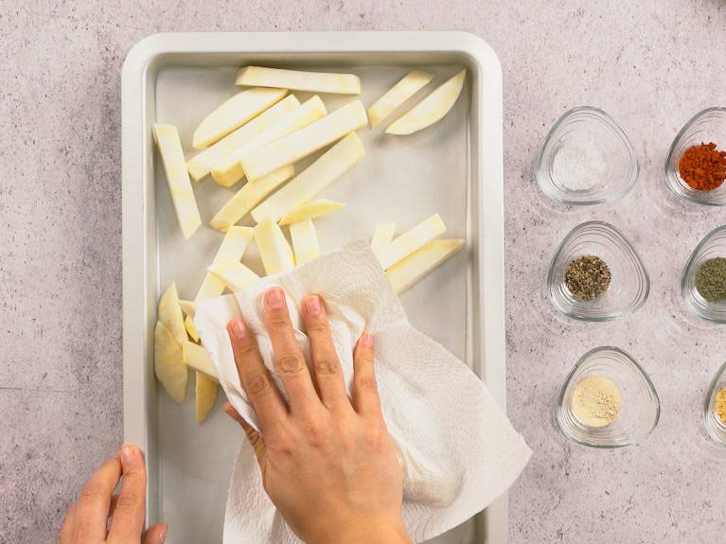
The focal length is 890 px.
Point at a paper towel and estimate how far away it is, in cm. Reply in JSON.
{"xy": [410, 398], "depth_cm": 54.9}
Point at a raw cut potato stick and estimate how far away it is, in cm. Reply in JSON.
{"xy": [305, 141], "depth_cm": 58.3}
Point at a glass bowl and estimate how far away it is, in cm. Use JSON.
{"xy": [604, 146], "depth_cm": 63.3}
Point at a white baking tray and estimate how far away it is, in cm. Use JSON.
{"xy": [373, 201], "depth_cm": 60.2}
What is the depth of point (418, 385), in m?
0.55
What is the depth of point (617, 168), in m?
0.63
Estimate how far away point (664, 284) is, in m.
0.64
